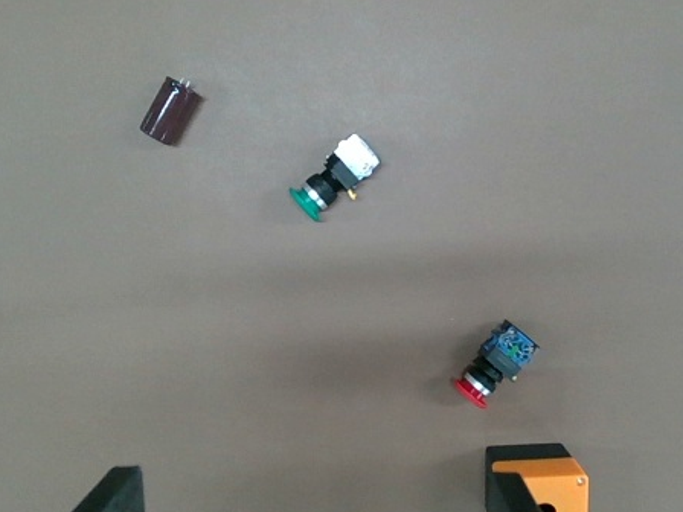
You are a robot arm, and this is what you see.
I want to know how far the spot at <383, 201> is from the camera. The depth is 53.4 centimeters.
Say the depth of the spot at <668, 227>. It's about 53.0 centimeters away.
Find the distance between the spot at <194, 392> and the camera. 56.4 centimeters or so.
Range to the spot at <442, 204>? I'd say 53.3 centimeters.
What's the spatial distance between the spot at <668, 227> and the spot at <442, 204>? That's roughly 21.0 centimeters.
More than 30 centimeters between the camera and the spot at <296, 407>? yes
